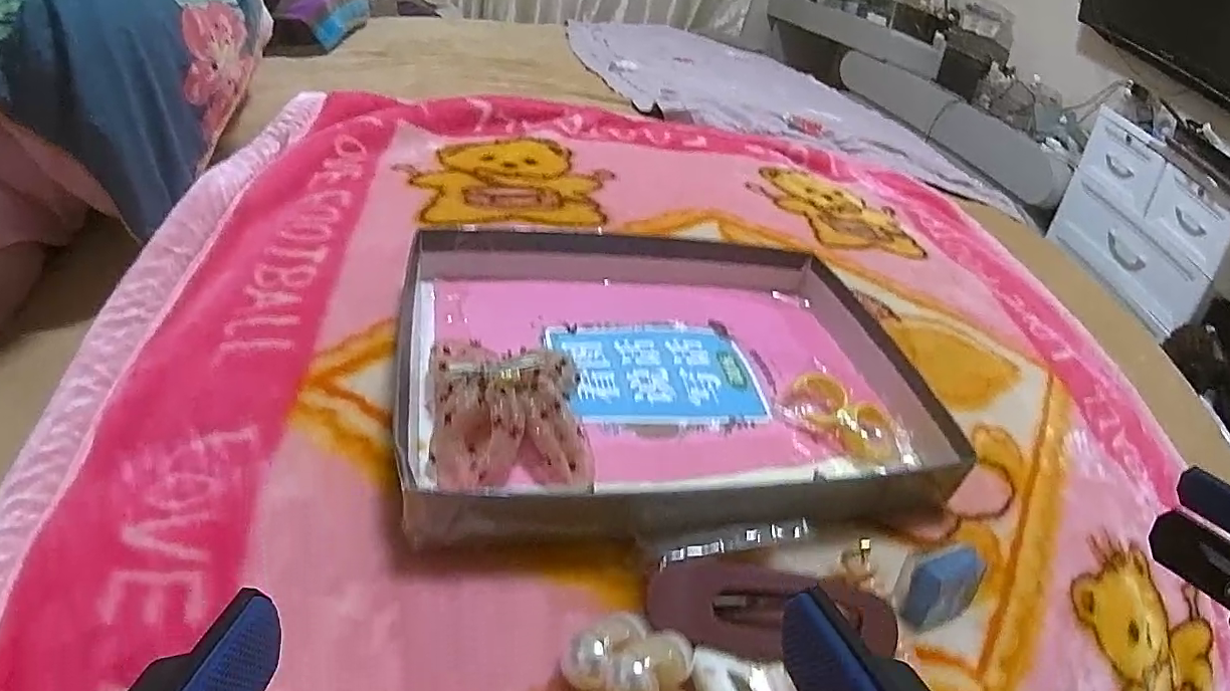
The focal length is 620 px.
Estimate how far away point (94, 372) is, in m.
0.31
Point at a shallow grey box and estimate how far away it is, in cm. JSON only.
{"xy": [519, 514], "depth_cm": 24.3}
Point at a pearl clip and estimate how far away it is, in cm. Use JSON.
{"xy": [629, 673], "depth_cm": 19.0}
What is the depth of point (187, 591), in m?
0.23
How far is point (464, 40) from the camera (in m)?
1.14
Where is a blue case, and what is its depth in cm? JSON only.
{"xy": [941, 583], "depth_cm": 22.4}
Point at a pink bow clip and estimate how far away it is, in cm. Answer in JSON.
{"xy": [503, 417], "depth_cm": 27.2}
